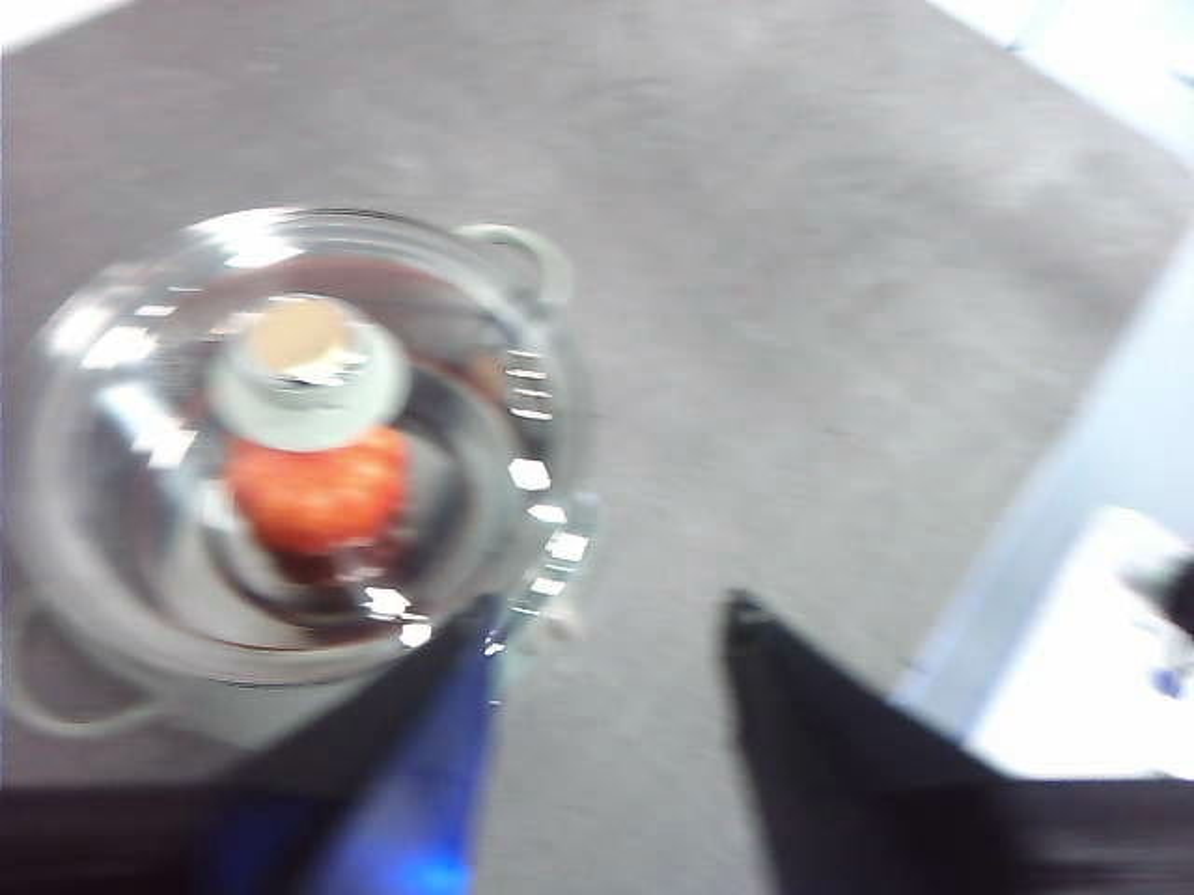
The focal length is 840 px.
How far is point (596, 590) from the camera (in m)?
0.499
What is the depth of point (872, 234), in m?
0.675
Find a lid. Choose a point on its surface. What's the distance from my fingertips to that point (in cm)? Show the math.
Where the fingertips would meet: pixel (609, 619), depth ≈ 13.3 cm
Lid: pixel (301, 437), depth ≈ 33.9 cm
Forward = object depth − fingertip depth = 33.9 − 13.3 = 20.6 cm
Right of the fingertips ≈ -12.3 cm
Down from the fingertips ≈ -3.1 cm
Straight-line distance = √(forward² + right² + down²) = √(20.6² + (-12.3)² + (-3.1)²) = 24.2 cm
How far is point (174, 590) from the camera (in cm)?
37.4
